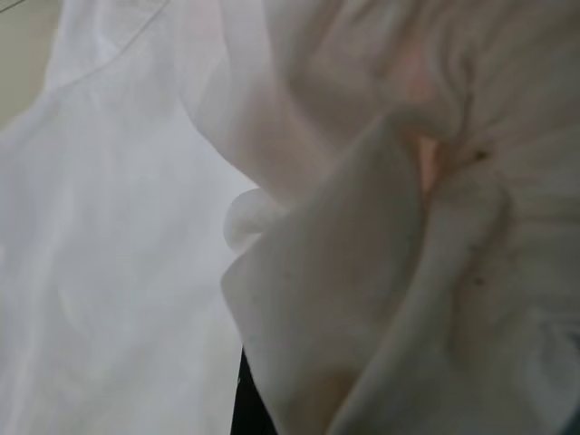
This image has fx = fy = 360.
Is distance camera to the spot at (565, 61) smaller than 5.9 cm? Nope.
